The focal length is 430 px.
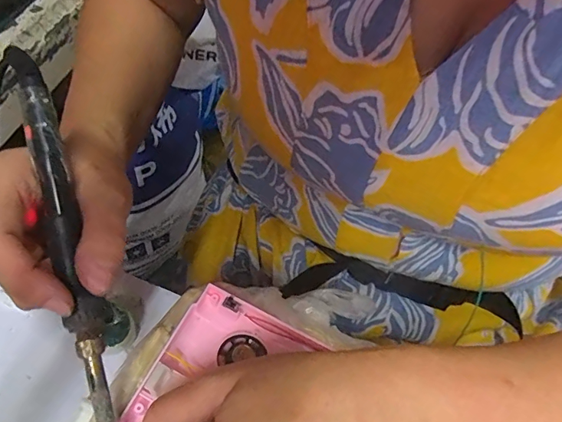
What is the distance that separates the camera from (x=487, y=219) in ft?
0.73

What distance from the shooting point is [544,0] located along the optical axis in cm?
17.1

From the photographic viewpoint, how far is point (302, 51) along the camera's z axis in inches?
8.35

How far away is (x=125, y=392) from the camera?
207 millimetres

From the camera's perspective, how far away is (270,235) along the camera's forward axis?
14.26 inches

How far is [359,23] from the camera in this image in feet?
0.67

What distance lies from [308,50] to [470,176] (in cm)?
9.2

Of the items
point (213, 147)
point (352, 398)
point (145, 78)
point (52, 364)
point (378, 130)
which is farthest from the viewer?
point (213, 147)

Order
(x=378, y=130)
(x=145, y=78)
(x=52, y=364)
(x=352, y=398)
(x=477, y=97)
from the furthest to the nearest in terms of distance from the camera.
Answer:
(x=145, y=78)
(x=52, y=364)
(x=378, y=130)
(x=477, y=97)
(x=352, y=398)

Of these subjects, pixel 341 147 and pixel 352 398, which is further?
pixel 341 147

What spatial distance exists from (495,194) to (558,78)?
0.05 metres

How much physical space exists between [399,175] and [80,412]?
0.716 ft

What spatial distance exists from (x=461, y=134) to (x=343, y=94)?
0.05m

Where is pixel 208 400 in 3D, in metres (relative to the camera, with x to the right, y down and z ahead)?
(-0.031, 0.081, 0.174)

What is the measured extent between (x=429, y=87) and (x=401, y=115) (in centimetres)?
1.5

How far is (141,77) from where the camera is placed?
1.074 feet

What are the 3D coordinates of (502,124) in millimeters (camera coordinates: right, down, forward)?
(86, -32, 195)

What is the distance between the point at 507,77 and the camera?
0.19m

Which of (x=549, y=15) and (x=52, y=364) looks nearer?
(x=549, y=15)

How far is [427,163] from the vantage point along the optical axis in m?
0.21

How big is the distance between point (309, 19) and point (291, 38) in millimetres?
11

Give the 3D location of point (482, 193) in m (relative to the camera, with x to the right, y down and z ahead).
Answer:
(0.089, -0.005, 0.215)

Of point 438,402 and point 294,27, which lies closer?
point 438,402
